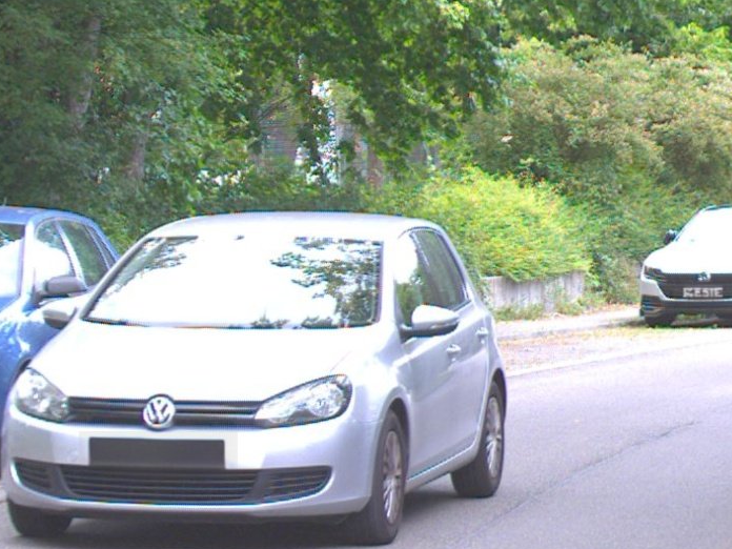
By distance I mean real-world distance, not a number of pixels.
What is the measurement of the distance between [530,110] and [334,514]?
2606cm

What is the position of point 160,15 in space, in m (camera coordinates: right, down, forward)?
(-1.76, -2.20, 30.82)

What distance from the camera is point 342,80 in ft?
138

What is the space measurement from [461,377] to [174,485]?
168 centimetres

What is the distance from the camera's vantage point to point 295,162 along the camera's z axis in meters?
43.3

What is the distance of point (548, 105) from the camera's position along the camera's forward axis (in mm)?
48040

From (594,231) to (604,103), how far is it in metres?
4.10

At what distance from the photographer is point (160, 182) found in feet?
125

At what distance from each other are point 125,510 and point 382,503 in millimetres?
1147

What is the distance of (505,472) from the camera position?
1887 centimetres

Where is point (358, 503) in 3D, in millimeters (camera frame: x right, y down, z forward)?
(-36, 1008, 16020)

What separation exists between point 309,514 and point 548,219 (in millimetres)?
27660

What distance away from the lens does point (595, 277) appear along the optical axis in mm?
43740

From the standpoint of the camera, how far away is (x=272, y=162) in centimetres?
4271

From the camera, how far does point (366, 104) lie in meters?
44.0

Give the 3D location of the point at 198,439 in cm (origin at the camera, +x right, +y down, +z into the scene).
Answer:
(-73, 71, 1583)

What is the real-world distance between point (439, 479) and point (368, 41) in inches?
1017

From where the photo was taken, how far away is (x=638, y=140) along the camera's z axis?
48.2 meters
